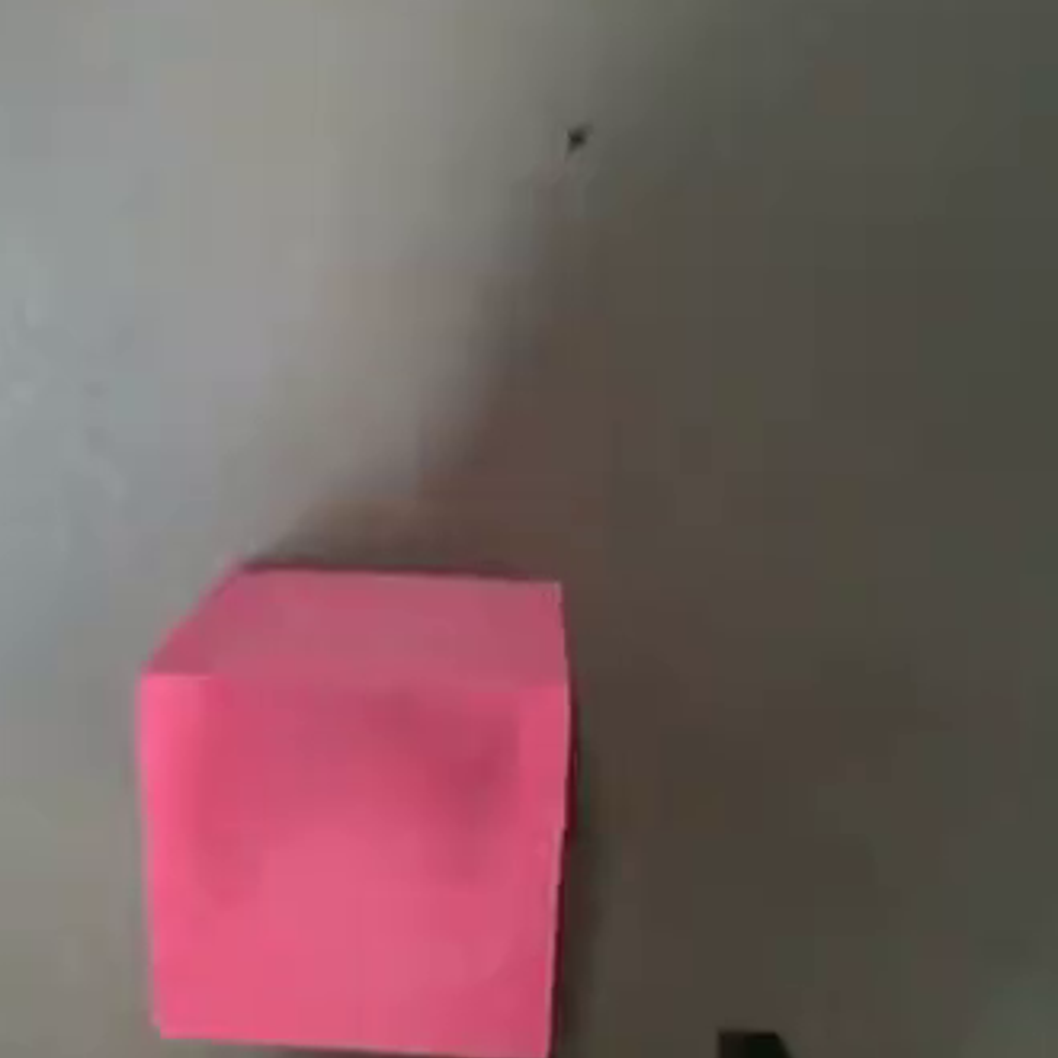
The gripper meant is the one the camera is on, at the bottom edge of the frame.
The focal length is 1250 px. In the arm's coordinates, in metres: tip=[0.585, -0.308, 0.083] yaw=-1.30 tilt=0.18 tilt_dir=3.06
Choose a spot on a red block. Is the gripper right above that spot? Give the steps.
Red block: at (357, 812)
Spot straight below the gripper: (377, 953)
Gap right in the picture ≈ -0.003 m
Gap up in the picture ≈ 0.023 m
Picture right, in the arm's axes = (cos(yaw), sin(yaw)) = (cos(-1.30), sin(-1.30)) = (0.267, -0.964)
Picture up, in the arm's axes = (-sin(yaw), cos(yaw)) = (0.964, 0.267)
Move = gap right · picture right + gap up · picture up = -0.003 · (0.267, -0.964) + 0.023 · (0.964, 0.267) = (0.021, 0.009) m
New position = tip + move = (0.585, -0.308) + (0.021, 0.009) = (0.606, -0.299) m
Distance to move = √(0.021² + 0.009²) = 0.023 m
Lined up (within 0.02 m)? 0.023 ≥ 0.02, so no
